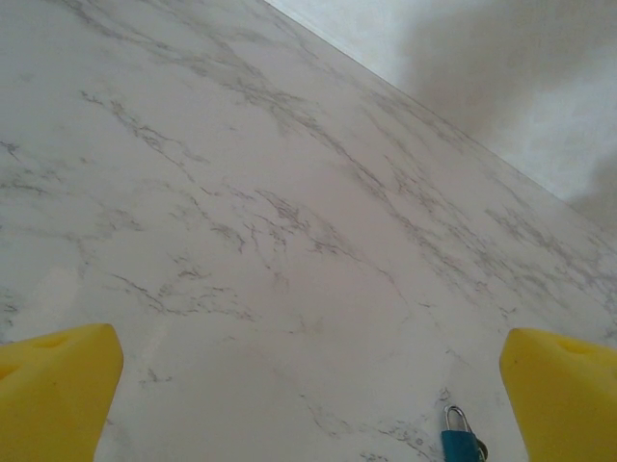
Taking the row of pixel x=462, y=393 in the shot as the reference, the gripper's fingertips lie above it.
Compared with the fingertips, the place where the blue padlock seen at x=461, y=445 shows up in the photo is lower.
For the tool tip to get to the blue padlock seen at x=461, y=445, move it 0.10 m right, 0.16 m down and 0.07 m forward.
